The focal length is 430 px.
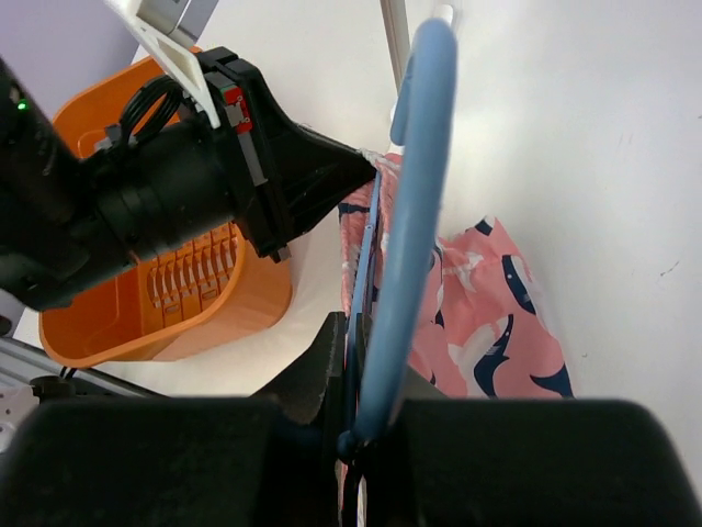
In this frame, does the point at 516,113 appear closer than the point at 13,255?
No

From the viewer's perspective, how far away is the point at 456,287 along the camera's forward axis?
1.625 ft

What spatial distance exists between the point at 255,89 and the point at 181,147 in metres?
0.044

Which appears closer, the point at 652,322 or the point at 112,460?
the point at 112,460

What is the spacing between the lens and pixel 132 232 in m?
0.197

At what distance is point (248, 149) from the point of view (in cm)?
20.1

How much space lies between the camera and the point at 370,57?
26.29 inches

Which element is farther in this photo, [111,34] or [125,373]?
[111,34]

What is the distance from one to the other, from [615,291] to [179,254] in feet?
1.909

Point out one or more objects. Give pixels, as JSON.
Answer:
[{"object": "hanger", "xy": [415, 165]}]

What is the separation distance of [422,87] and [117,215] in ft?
0.586

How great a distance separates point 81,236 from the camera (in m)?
0.185

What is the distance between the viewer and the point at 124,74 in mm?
571

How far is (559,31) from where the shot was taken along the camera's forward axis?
1.917 ft

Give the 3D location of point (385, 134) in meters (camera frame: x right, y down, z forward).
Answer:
(0.043, -0.192, 0.618)

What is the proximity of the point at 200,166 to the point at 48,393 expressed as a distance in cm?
46.3

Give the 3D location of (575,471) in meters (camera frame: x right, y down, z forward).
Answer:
(0.016, 0.014, 0.030)

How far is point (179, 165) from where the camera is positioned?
7.89 inches
